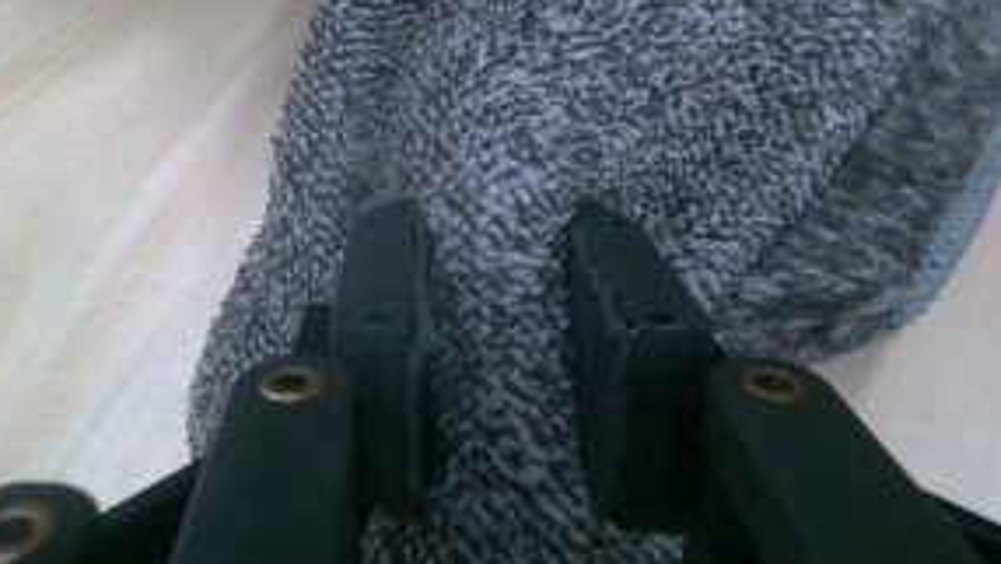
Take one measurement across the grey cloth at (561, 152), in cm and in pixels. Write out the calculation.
Actual size: about 9.6 cm
Edges: (313, 24), (898, 327)
Apparent size = sqrt((898 - 313)^2 + (327 - 24)^2) = 659 px
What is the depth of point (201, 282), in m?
0.134
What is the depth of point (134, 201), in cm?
13.9
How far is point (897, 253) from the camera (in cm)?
9.9
